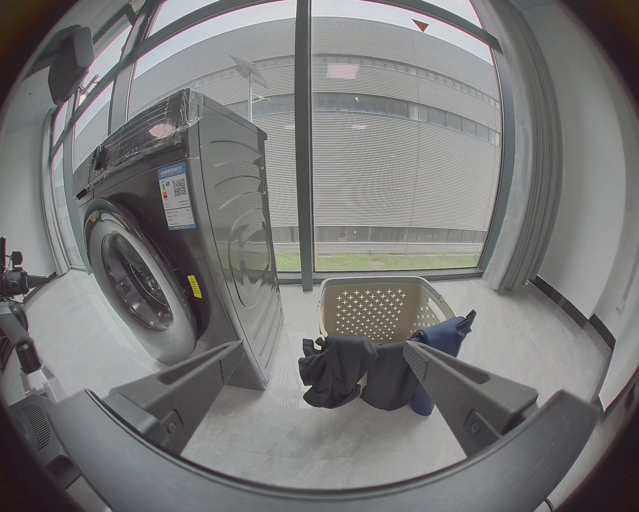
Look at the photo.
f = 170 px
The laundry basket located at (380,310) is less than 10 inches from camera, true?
No

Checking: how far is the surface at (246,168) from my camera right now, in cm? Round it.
40 centimeters

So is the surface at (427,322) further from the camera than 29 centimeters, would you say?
Yes

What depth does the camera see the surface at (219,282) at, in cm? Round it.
31 centimeters

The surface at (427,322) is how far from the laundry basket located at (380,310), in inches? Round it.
7 inches

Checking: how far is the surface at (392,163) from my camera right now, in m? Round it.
0.89 meters

